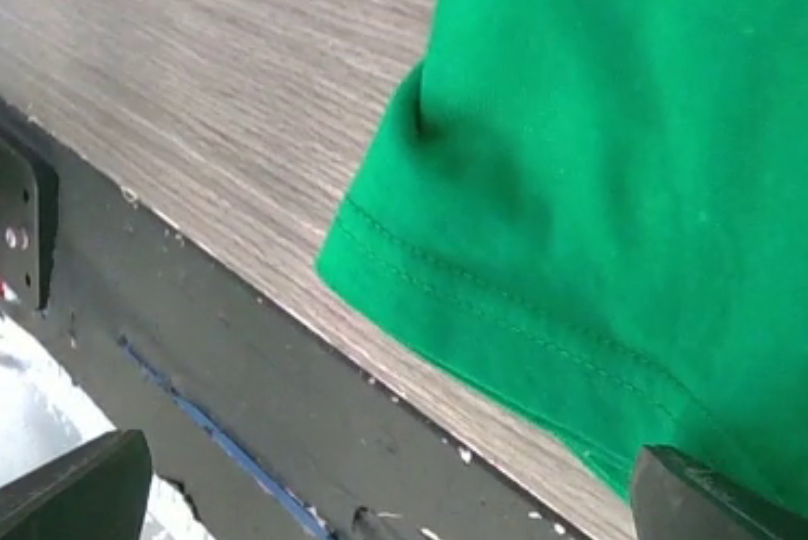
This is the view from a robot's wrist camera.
Compared with the jaws, is the green cloth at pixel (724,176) on the left or the right?
=> Confirmed: right.
What is the depth gap between the gripper fingertips and the green cloth, along the approach direction only in cm?
=> The green cloth: 3.2 cm.
